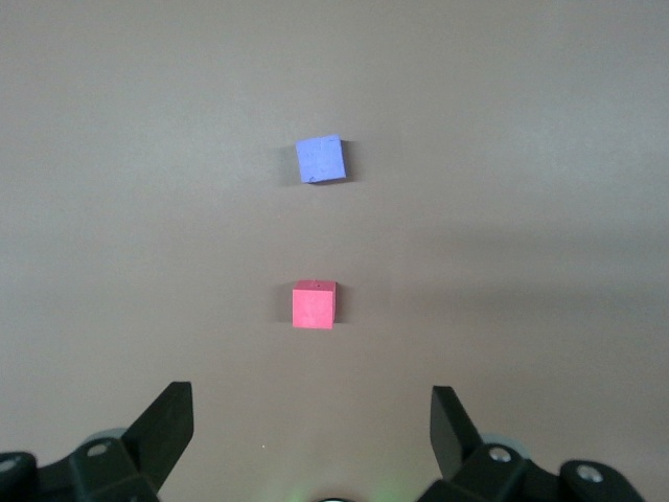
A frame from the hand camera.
Could you estimate how far point 569,400 is from the camera, in cm? Return JSON.
Answer: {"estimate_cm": 66.2}
What's the distance to point 257,342 from the camera position, in cm? Return JSON.
Answer: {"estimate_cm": 68.1}
distance point 117,214 and point 540,349
Use cm. Return JSON.
Answer: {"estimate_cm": 72.3}
Kindly provide the distance between point 286,107 and point 504,325. Use cm. Return JSON.
Answer: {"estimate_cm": 48.4}
